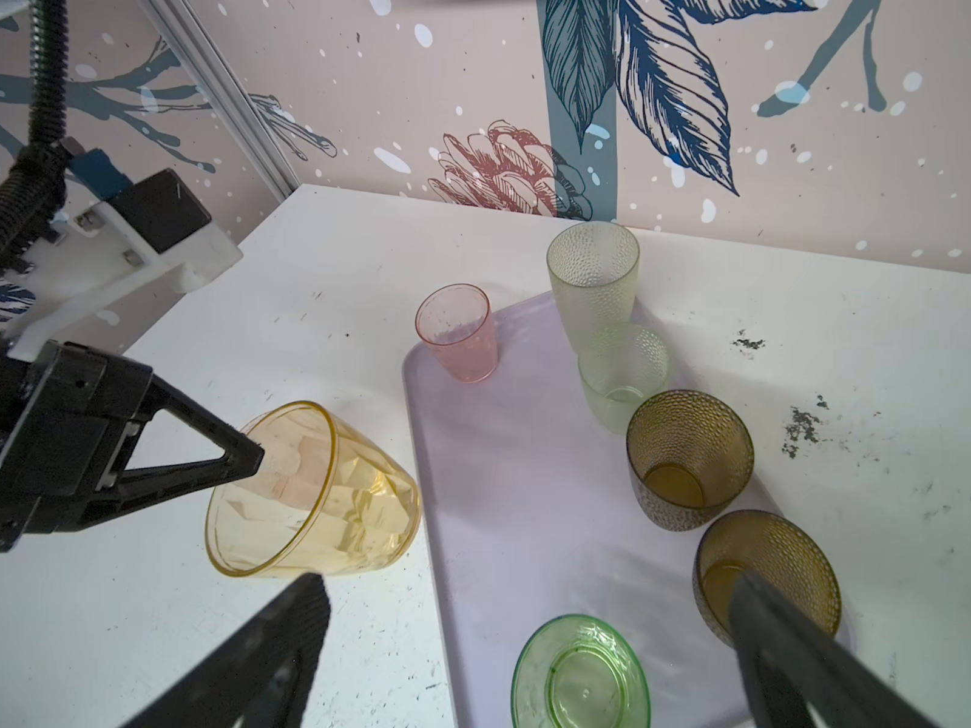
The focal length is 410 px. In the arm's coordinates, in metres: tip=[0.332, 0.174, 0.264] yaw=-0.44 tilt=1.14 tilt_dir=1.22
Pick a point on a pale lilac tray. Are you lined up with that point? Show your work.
Pale lilac tray: at (545, 542)
Spot straight below the gripper: (588, 664)
Gap right in the picture ≈ -0.028 m
Gap up in the picture ≈ 0.079 m
Picture right, in the arm's axes = (cos(yaw), sin(yaw)) = (cos(-0.44), sin(-0.44)) = (0.905, -0.426)
Picture up, in the arm's axes = (-sin(yaw), cos(yaw)) = (0.426, 0.905)
Move = gap right × picture right + gap up × picture up = -0.028 × (0.905, -0.426) + 0.079 × (0.426, 0.905) = (0.008, 0.083) m
Goal = tip + move = (0.332, 0.174) + (0.008, 0.083) = (0.340, 0.257) m
Length of the move = √(0.008² + 0.083²) = 0.083 m
Lined up (within 0.02 m)? 0.083 ≥ 0.02, so no
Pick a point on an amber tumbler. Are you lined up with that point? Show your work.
Amber tumbler: at (690, 446)
Spot straight below the gripper: (588, 664)
Gap right in the picture ≈ 0.095 m
Gap up in the picture ≈ 0.130 m
Picture right, in the arm's axes = (cos(yaw), sin(yaw)) = (cos(-0.44), sin(-0.44)) = (0.905, -0.426)
Picture up, in the arm's axes = (-sin(yaw), cos(yaw)) = (0.426, 0.905)
Move = gap right × picture right + gap up × picture up = 0.095 × (0.905, -0.426) + 0.130 × (0.426, 0.905) = (0.141, 0.077) m
Goal = tip + move = (0.332, 0.174) + (0.141, 0.077) = (0.473, 0.251) m
Length of the move = √(0.141² + 0.077²) = 0.161 m
Lined up (within 0.02 m)? 0.161 ≥ 0.02, so no
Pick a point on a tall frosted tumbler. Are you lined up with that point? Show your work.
Tall frosted tumbler: at (593, 253)
Spot straight below the gripper: (588, 664)
Gap right in the picture ≈ 0.038 m
Gap up in the picture ≈ 0.297 m
Picture right, in the arm's axes = (cos(yaw), sin(yaw)) = (cos(-0.44), sin(-0.44)) = (0.905, -0.426)
Picture up, in the arm's axes = (-sin(yaw), cos(yaw)) = (0.426, 0.905)
Move = gap right × picture right + gap up × picture up = 0.038 × (0.905, -0.426) + 0.297 × (0.426, 0.905) = (0.161, 0.253) m
Goal = tip + move = (0.332, 0.174) + (0.161, 0.253) = (0.493, 0.427) m
Length of the move = √(0.161² + 0.253²) = 0.300 m
Lined up (within 0.02 m)? 0.300 ≥ 0.02, so no
